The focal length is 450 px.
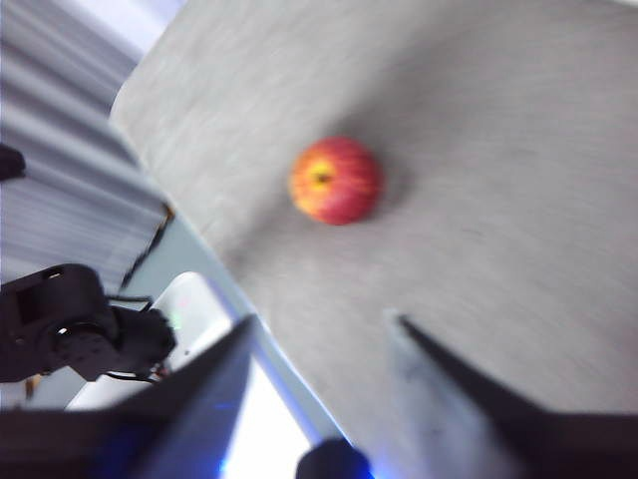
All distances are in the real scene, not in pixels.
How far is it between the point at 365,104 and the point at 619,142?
0.217m

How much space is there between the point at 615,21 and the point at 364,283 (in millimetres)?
278

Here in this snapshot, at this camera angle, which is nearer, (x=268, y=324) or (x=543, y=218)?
(x=543, y=218)

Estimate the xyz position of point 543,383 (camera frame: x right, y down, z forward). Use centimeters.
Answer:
(14.0, 9.4, 29.1)

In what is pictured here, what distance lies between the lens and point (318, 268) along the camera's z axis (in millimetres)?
406

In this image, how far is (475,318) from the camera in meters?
0.325

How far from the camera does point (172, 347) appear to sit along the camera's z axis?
45.7 cm

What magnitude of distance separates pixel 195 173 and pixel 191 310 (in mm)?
165

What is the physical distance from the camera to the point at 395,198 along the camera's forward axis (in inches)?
15.33

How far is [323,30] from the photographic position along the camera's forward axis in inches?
19.69

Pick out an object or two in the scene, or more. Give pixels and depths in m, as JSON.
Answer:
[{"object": "apple", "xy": [336, 180], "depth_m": 0.354}]

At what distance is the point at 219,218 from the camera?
0.488 meters

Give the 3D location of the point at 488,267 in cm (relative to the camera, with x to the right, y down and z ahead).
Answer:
(11.9, 2.2, 33.1)

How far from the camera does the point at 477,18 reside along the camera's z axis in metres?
0.404

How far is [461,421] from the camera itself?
0.269ft

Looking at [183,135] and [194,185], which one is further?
[183,135]

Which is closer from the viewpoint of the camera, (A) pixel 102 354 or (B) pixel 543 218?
(B) pixel 543 218

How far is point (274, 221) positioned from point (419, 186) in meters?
0.150
